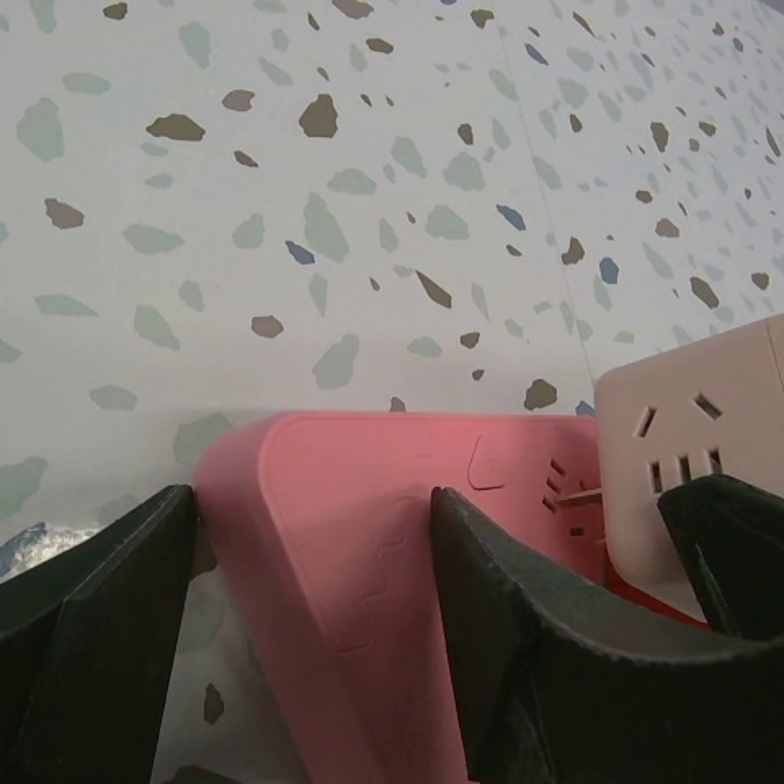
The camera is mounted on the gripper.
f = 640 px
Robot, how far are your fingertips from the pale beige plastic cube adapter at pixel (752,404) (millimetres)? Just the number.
97
